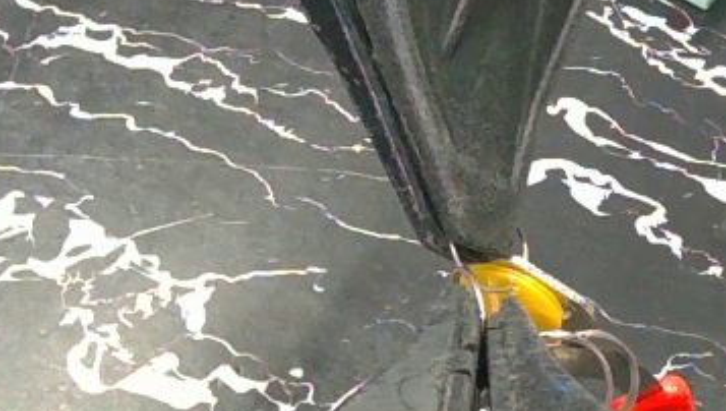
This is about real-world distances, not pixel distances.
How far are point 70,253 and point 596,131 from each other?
0.220 meters

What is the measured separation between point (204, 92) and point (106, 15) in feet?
0.228

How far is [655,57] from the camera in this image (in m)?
0.419

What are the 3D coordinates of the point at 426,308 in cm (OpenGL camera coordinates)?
(2.4, -3.8, -32.2)

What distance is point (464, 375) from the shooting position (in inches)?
4.02

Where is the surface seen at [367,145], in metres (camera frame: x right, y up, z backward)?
(0.003, 0.025, -0.375)

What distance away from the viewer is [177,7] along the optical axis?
431 millimetres

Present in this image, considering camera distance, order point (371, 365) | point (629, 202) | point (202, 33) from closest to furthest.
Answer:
1. point (371, 365)
2. point (629, 202)
3. point (202, 33)

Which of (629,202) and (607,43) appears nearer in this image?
(629,202)

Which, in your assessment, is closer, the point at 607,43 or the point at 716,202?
the point at 716,202

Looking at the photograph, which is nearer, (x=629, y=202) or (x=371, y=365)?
(x=371, y=365)

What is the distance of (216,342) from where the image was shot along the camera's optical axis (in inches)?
12.27

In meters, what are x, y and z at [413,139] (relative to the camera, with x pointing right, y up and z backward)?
(0.009, 0.011, -0.150)

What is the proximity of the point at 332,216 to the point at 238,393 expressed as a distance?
0.266 feet

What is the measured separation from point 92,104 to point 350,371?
16.7cm

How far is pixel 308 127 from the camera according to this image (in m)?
0.381

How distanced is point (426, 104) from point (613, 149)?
9.88 inches

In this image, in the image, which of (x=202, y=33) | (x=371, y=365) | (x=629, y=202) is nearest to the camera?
(x=371, y=365)

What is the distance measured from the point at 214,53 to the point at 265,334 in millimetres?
152

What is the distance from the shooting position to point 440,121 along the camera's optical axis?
0.148m

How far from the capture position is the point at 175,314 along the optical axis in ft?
1.047

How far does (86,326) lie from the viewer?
316mm

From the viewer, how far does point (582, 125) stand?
0.386 metres
